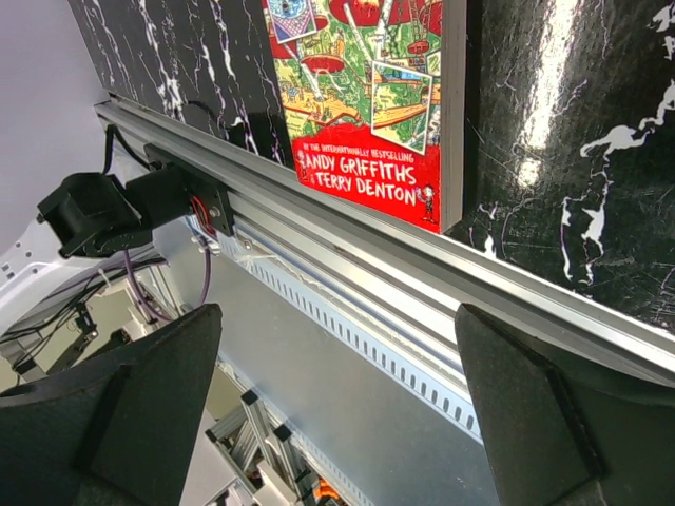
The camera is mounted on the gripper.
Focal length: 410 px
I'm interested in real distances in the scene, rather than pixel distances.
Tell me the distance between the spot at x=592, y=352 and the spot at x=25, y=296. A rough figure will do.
They're about 21 in apart.
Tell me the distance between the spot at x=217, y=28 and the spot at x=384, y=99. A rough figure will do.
They're about 7 in apart.
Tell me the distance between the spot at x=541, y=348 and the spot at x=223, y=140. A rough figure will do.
They're about 15 in apart.
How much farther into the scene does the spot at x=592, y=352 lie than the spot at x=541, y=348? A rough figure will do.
Just about 5 in.
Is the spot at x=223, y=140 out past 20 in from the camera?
no
